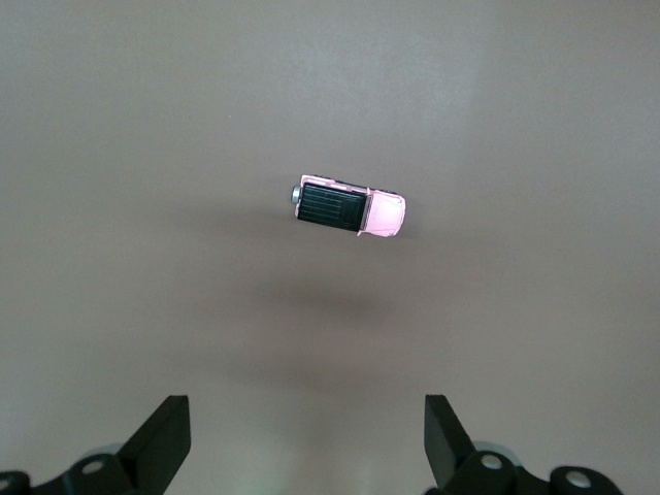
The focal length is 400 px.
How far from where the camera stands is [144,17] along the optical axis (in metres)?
0.44

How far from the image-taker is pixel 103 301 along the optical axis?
0.53 metres

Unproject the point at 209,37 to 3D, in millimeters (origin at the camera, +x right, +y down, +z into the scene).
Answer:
(-137, -238, 441)

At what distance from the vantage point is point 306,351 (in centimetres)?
53.9

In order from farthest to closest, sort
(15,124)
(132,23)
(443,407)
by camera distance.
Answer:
1. (15,124)
2. (132,23)
3. (443,407)

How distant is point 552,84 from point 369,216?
0.26m

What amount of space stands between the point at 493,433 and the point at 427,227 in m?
0.32

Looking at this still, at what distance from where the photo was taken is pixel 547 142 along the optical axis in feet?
1.53

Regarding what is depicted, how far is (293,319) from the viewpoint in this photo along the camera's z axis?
0.53m

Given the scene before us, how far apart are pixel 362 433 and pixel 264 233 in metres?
0.32

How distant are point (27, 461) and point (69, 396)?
0.456ft

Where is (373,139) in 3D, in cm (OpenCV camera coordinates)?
(4.8, -13.2, 46.8)

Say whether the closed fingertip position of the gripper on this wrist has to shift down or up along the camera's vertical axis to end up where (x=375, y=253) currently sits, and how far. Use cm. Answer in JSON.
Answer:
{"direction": "up", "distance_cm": 6.1}

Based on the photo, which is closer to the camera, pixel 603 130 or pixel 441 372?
pixel 603 130

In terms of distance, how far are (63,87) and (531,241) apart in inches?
23.13

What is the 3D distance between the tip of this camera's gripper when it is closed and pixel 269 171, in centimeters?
35.9

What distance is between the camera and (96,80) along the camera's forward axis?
0.45 metres

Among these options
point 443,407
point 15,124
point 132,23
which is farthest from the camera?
point 15,124

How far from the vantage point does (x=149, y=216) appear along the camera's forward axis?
49.4 cm

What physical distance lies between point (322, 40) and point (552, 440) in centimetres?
61.7

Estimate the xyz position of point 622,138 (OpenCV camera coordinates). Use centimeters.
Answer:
(33.8, -13.2, 46.2)

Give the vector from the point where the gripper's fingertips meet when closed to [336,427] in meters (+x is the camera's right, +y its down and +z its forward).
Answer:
(0.015, 0.189, 0.405)

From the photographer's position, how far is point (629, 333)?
1.725 ft

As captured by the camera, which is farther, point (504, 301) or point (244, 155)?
point (504, 301)

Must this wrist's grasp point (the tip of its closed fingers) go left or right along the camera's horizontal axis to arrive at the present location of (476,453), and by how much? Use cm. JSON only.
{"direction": "right", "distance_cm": 4.9}

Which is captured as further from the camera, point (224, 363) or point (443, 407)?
point (224, 363)

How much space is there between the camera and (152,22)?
43.8cm
